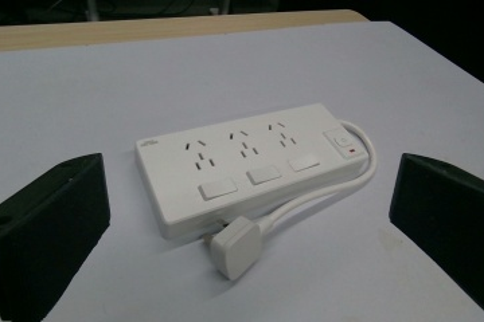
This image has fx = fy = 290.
Estimate where the switch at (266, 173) is relative to the camera in 3D, returning x, y, z in inches with axes x right, y up, z backward.
(1.3, -0.4, -10.0)
pos of the plug relative to cam, x right, y up, z backward, in inches
(0.2, -2.2, -7.8)
Estimate the camera-relative 3D coordinates of the power strip. Units: inches. Axes: x right, y up, z backward.
(-0.2, -0.3, -9.8)
